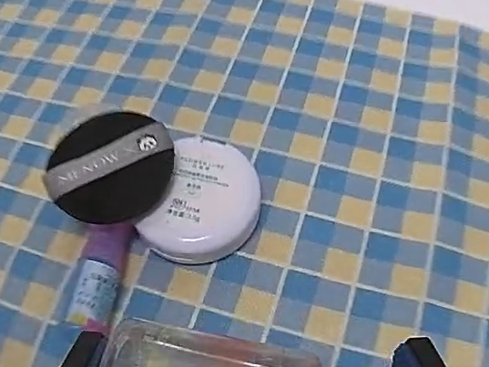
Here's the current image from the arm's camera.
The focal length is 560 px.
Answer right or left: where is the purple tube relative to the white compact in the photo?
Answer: left
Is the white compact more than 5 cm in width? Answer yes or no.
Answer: no
